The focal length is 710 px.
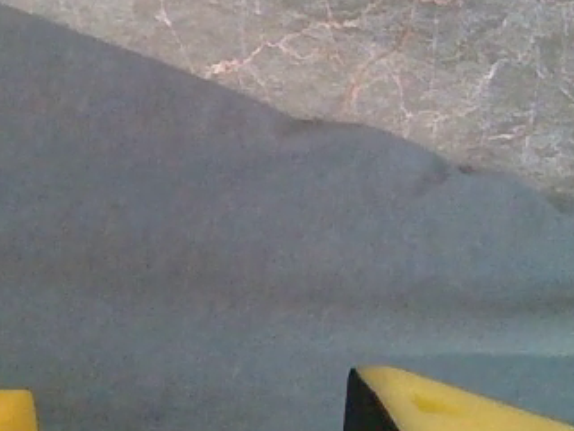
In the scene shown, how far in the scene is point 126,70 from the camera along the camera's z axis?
0.551ft

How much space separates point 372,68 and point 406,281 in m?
0.06

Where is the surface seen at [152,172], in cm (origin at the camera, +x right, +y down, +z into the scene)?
(-3.4, -1.1, 17.6)

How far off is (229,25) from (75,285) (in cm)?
7.7

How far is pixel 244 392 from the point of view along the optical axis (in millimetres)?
197

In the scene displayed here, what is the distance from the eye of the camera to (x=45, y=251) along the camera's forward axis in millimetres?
169

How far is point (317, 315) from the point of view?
20.2cm

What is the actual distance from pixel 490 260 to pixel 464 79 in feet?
0.18

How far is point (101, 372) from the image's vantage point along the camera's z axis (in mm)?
180

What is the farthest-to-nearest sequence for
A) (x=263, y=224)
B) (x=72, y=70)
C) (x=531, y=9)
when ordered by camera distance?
1. (x=531, y=9)
2. (x=263, y=224)
3. (x=72, y=70)

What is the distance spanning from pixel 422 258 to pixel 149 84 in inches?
3.69

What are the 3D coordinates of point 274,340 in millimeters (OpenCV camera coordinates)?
(-4, 34, 198)

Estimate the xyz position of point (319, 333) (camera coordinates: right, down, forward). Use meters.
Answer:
(0.008, 0.032, 0.203)

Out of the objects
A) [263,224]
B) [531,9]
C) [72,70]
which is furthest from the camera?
[531,9]

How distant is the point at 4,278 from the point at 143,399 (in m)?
0.05

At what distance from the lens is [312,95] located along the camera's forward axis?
191 mm

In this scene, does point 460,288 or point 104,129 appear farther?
point 460,288

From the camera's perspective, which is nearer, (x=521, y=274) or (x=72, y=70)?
(x=72, y=70)

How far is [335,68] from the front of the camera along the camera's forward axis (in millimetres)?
192

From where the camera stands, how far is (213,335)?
0.19 m

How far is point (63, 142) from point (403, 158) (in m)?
0.09

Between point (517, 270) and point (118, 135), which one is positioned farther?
point (517, 270)

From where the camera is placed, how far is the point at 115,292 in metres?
0.18
